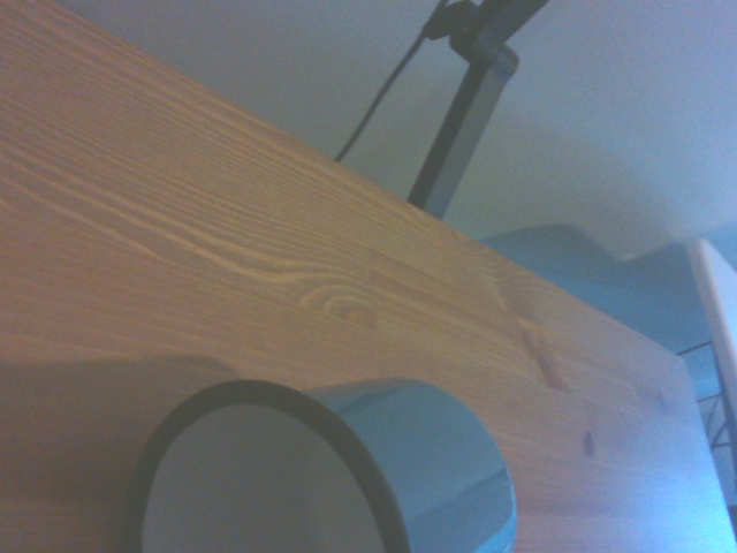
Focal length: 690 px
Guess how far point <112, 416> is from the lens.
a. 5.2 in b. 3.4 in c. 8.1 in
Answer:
c. 8.1 in
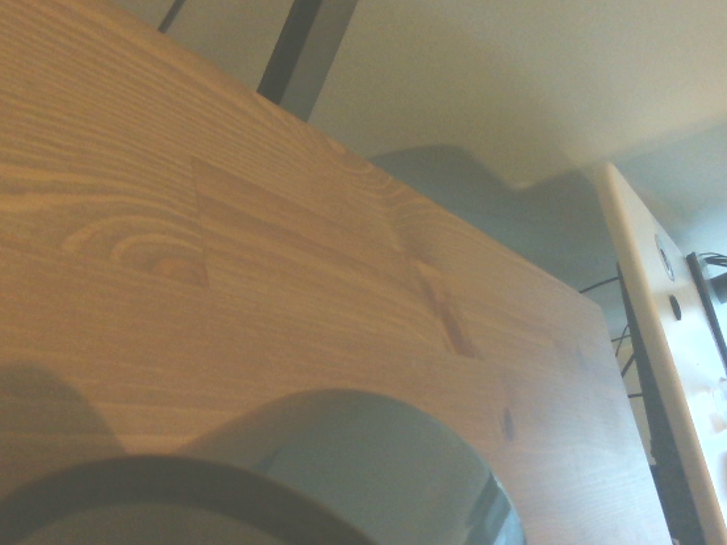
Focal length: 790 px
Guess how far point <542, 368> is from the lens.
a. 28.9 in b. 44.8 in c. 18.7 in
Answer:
c. 18.7 in
